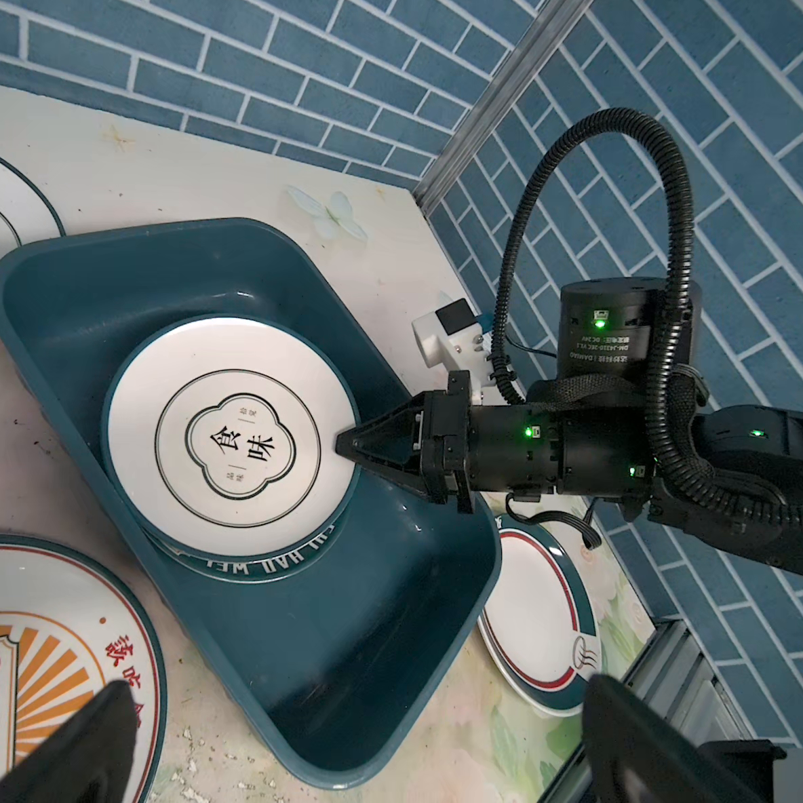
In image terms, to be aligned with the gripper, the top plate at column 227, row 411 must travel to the right.
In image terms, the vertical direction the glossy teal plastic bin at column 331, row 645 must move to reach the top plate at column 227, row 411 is up.
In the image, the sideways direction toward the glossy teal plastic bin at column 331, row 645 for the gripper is left.
